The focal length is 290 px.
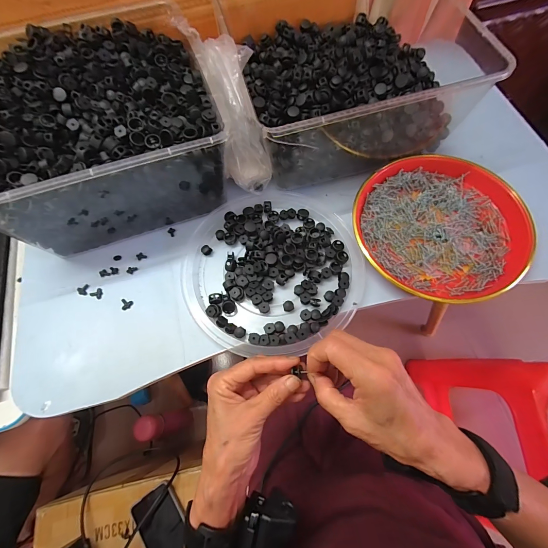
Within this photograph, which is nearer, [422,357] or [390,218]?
[390,218]

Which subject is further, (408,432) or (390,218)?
(390,218)

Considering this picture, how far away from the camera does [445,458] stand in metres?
0.212

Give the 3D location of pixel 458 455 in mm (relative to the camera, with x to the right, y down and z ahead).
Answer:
(138, 136, 216)

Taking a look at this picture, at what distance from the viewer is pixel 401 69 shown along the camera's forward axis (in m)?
0.405

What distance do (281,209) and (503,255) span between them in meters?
0.303

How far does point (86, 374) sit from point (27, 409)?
0.068 m

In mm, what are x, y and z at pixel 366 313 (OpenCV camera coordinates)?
(360, 154, 1110)

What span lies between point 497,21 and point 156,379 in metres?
1.152

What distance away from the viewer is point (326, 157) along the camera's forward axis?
386mm

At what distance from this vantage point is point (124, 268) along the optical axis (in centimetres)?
40.1

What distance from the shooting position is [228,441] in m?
0.240

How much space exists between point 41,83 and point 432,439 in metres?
0.556

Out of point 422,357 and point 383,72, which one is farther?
point 422,357

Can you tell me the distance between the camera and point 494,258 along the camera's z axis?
1.228 ft

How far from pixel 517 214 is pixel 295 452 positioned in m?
0.464

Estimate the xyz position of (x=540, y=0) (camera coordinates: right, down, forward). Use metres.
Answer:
(0.689, -0.709, 0.739)

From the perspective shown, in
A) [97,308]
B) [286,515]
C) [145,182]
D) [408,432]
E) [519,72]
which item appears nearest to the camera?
[408,432]

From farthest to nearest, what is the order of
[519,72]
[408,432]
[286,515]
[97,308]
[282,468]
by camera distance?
[519,72] > [282,468] > [97,308] > [286,515] > [408,432]

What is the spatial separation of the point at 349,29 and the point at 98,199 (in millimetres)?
459

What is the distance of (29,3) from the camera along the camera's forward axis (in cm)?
37.7

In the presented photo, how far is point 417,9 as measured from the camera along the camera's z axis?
18.63 inches

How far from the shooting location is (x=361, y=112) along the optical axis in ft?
1.003
